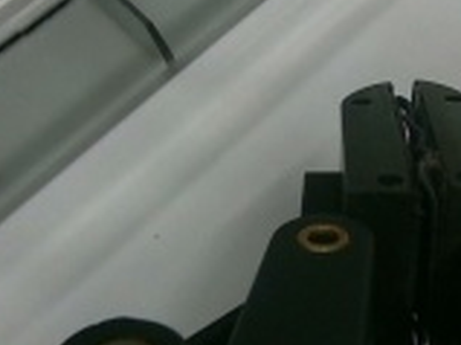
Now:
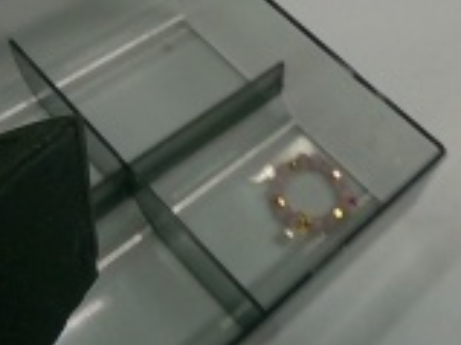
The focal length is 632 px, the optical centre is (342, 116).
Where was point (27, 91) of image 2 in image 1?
out of view
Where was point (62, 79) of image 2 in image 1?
out of view
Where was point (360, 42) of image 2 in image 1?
out of view
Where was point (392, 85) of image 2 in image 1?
out of view
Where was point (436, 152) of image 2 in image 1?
out of view
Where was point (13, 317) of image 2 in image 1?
on the gripper
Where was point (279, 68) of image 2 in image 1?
out of view
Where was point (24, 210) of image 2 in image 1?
on the gripper
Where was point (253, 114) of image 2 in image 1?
out of view
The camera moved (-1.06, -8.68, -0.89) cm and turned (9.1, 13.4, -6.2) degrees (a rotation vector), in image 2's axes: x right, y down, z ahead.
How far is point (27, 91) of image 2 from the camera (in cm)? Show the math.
In image 1: out of view, so can't triangulate
Estimated depth: about 20.7 cm
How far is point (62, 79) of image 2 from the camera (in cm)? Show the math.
In image 1: out of view, so can't triangulate
Estimated depth: about 21.5 cm
